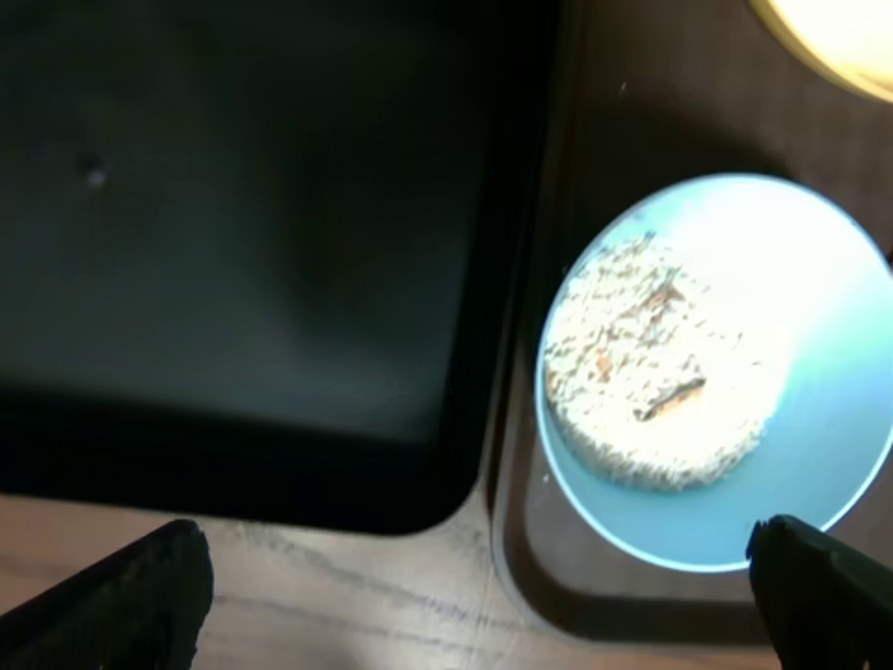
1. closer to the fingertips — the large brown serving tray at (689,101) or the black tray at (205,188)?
The black tray.
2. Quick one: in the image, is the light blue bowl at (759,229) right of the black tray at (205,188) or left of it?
Right.
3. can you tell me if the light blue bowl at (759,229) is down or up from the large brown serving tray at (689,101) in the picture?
Down.
